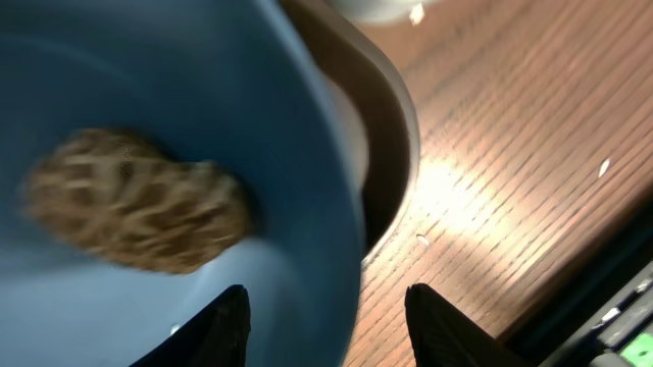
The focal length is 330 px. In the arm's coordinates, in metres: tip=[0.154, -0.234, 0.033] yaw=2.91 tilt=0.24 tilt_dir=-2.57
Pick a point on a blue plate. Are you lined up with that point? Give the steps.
Blue plate: at (189, 70)
Where the gripper would land: (311, 247)
Error right in the picture ~ -0.036 m
Error up in the picture ~ 0.064 m
Picture right, in the arm's axes = (cos(yaw), sin(yaw)) = (cos(2.91), sin(2.91)) = (-0.973, 0.230)
Picture up, in the arm's axes = (-sin(yaw), cos(yaw)) = (-0.230, -0.973)
Move = error right * picture right + error up * picture up = -0.036 * (-0.973, 0.230) + 0.064 * (-0.230, -0.973) = (0.020, -0.071) m
Target = tip + move = (0.154, -0.234) + (0.020, -0.071) = (0.174, -0.305) m
Length of the move = sqrt(0.020**2 + (-0.071)**2) = 0.074 m
Lined up (within 0.02 m)? 0.074 >= 0.02, so no
